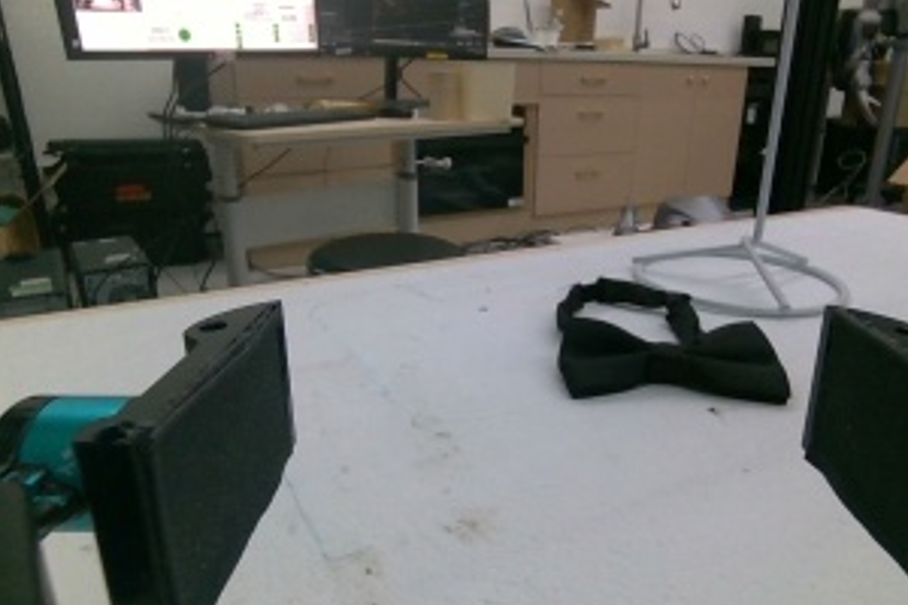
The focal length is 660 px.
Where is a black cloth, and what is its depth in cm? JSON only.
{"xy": [721, 361], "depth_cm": 29.2}
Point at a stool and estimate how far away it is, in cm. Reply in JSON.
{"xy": [361, 252], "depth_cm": 131.8}
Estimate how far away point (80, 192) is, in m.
2.303
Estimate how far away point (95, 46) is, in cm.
139.6
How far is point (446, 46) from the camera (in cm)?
194.7
